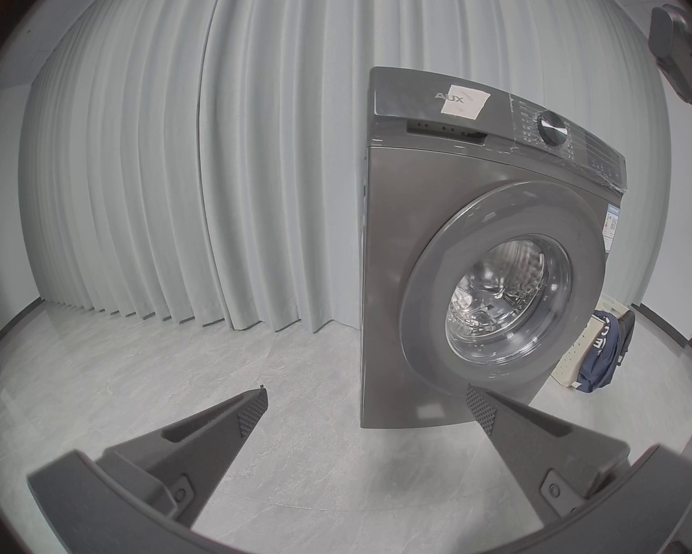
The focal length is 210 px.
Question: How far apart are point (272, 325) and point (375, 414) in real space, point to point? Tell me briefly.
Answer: Estimated: 666 millimetres.

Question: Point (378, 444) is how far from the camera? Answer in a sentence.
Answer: I'd say 517 millimetres.

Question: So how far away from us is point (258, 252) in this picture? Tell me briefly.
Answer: Looks like 844 millimetres.

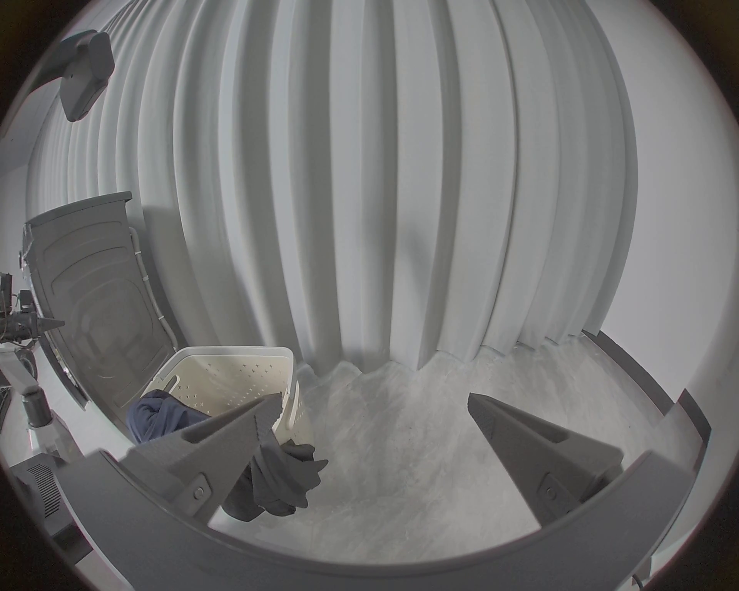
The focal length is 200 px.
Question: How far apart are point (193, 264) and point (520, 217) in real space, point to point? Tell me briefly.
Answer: Estimated: 1202 millimetres.

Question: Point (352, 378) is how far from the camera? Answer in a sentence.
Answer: I'd say 809 millimetres.

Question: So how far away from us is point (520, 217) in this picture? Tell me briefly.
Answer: Looks like 610 millimetres.

